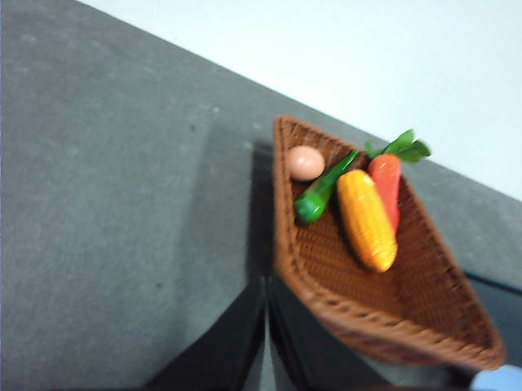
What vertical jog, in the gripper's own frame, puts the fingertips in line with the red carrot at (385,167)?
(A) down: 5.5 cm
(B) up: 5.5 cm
(A)

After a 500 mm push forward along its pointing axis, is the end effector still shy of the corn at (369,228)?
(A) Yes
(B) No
(B)

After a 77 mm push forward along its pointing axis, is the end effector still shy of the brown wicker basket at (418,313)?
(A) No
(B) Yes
(B)

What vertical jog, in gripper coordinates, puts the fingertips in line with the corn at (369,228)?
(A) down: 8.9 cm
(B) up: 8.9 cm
(A)

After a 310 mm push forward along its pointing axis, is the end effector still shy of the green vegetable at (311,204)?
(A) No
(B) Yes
(A)

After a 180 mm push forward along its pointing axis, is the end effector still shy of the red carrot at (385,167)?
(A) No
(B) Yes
(B)

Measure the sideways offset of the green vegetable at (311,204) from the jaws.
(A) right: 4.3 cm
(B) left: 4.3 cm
(A)

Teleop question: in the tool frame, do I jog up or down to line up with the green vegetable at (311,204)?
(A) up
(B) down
(B)

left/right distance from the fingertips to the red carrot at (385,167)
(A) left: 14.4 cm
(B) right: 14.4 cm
(B)

